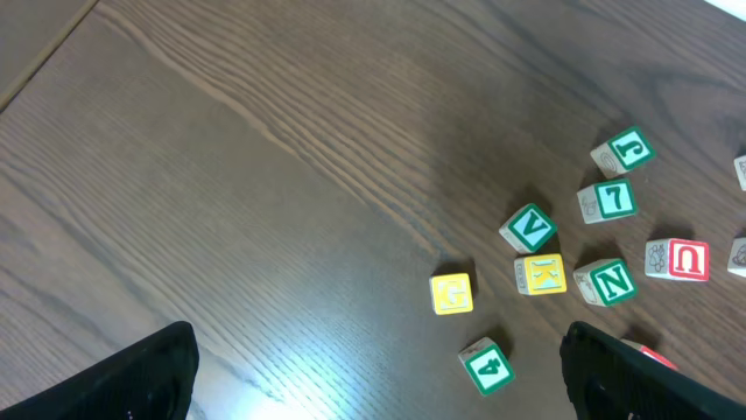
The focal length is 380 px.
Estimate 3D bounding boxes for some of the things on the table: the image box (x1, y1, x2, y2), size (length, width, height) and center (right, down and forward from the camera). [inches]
1. red letter block: [645, 239, 709, 281]; [1.3, 1.2, 1.2]; [9.8, 1.6, 12.2] in
2. green letter block: [573, 259, 638, 307]; [1.3, 1.3, 1.2]; [7.5, 2.3, 12.2] in
3. yellow letter block: [515, 254, 566, 295]; [1.3, 1.2, 1.2]; [5.4, 2.1, 12.4] in
4. green letter block: [500, 204, 556, 254]; [1.3, 1.3, 1.2]; [5.1, 0.7, 12.7] in
5. green letter block: [591, 126, 656, 178]; [1.3, 1.2, 1.2]; [8.5, -1.9, 12.9] in

